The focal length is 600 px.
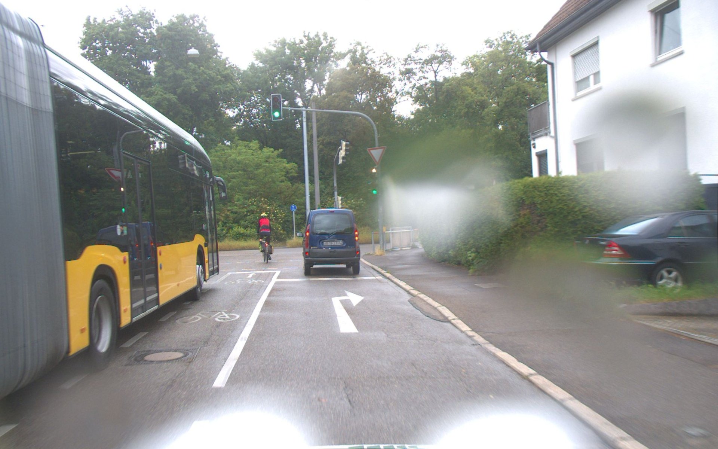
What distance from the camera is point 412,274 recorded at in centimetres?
1588

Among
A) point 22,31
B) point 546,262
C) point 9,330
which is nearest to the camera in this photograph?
point 9,330

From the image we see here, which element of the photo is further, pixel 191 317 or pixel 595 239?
pixel 595 239

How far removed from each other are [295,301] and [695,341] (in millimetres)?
6869

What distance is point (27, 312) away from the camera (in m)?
4.97

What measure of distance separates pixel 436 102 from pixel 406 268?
60767mm

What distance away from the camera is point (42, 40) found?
561 cm

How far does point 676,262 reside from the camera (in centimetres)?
1027

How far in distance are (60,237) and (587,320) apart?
6.98 meters

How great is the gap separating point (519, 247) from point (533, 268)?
0.68 metres

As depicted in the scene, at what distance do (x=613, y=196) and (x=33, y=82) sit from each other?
10.7 metres

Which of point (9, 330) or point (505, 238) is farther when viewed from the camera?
point (505, 238)

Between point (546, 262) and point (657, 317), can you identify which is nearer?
point (657, 317)

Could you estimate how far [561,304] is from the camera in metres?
10.1

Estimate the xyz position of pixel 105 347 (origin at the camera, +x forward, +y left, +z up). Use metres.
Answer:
(6.66, 2.86, -1.33)

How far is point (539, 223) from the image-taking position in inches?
500

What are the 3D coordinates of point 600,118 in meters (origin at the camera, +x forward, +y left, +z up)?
(18.91, -7.39, 3.07)

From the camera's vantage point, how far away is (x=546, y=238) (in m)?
12.4

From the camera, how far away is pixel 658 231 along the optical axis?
1014cm

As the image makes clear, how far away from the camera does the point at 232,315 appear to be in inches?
383

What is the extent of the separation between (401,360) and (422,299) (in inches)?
177

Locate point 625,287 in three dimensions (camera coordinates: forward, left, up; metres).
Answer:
(9.40, -4.06, -0.98)

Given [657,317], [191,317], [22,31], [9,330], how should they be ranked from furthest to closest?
[191,317] > [657,317] > [22,31] > [9,330]
